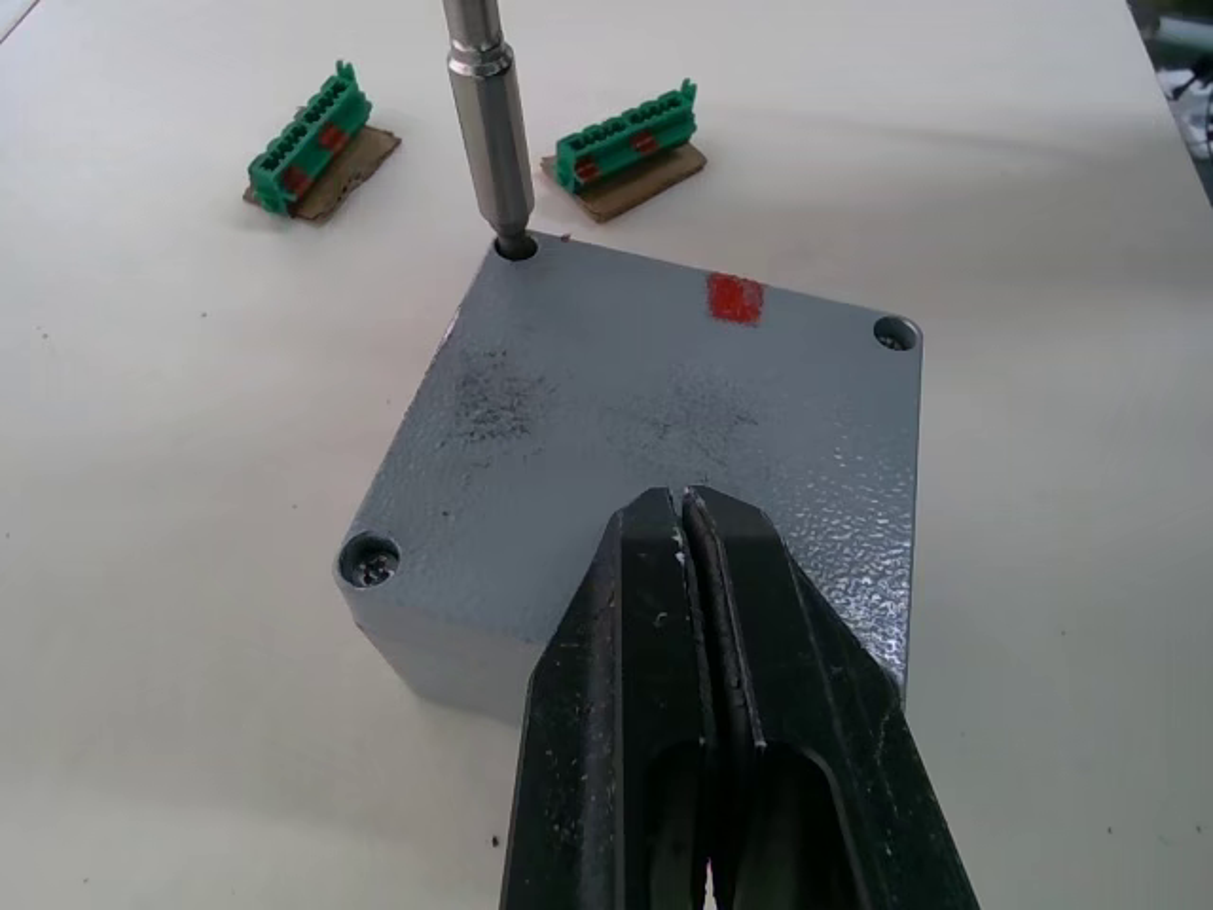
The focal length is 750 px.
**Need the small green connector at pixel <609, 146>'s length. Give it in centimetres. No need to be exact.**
about 4 centimetres

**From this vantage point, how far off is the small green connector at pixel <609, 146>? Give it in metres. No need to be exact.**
about 0.20 metres

